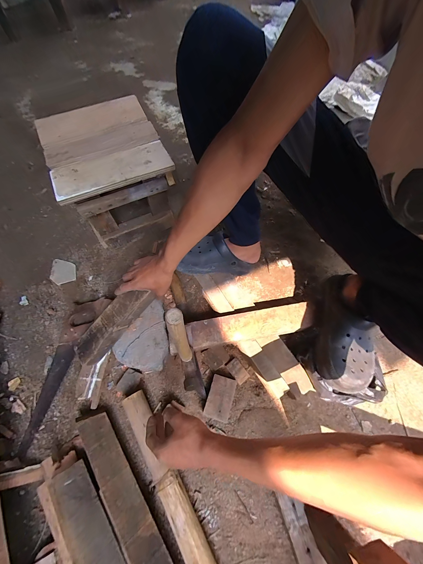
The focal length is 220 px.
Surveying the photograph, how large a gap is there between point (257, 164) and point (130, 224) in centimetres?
49.9

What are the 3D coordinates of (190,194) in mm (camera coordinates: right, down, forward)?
(-84, -356, 894)

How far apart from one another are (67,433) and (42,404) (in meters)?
0.10

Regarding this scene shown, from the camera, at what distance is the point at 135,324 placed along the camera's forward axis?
1.815 feet

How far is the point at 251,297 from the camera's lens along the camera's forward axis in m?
0.67

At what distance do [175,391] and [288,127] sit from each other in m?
0.59

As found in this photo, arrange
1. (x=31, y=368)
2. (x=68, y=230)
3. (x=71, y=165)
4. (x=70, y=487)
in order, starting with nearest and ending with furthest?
1. (x=70, y=487)
2. (x=71, y=165)
3. (x=31, y=368)
4. (x=68, y=230)

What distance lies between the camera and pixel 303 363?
0.52m

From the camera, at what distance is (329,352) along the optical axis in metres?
0.46

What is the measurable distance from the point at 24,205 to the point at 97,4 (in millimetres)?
2128

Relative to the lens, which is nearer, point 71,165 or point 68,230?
point 71,165

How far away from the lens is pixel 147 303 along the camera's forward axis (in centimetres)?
52.0

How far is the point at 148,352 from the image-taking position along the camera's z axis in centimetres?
53.4

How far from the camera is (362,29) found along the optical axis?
171 millimetres

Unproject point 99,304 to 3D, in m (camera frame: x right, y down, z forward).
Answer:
(-0.311, 0.063, 0.612)

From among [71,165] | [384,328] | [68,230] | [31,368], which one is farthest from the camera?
[68,230]

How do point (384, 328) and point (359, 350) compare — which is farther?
point (359, 350)

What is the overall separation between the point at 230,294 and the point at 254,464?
15.89 inches

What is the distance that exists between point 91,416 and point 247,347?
1.288ft

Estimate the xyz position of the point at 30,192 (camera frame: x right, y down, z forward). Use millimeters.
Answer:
(-657, -325, 800)

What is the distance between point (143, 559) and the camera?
1.313ft

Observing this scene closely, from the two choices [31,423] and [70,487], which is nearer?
[70,487]

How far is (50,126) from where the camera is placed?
55.5cm
